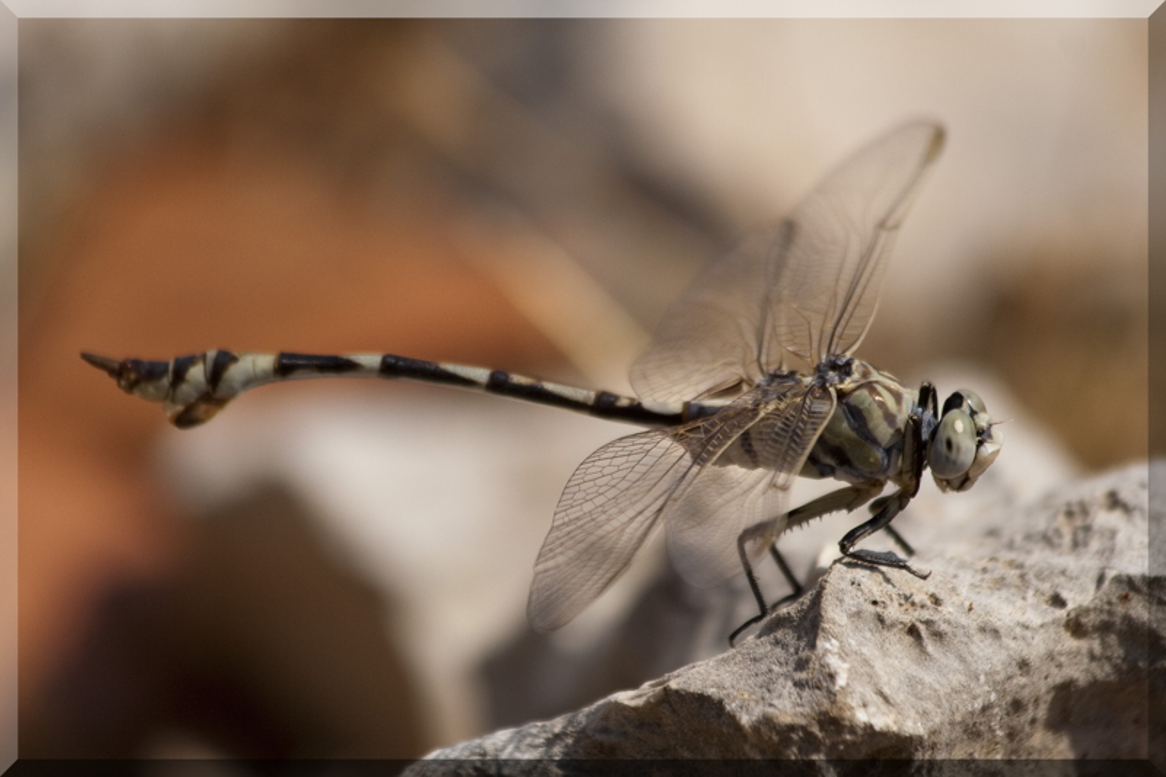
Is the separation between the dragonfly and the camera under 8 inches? yes
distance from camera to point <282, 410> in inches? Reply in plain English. In camera coordinates, point <282, 410> has a depth of 4.4 inches.
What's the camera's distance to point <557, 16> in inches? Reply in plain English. The estimated depth of point <557, 16> from the camera is 5.2 inches.
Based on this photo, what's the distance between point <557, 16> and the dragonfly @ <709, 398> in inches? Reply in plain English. Point <557, 16> and the dragonfly @ <709, 398> sit about 2.4 inches from each other.
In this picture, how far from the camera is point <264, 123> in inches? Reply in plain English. The picture puts point <264, 123> at a depth of 5.1 inches.
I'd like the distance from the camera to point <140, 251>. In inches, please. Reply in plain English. Along the camera's viewing axis, point <140, 251> is 4.7 inches out.
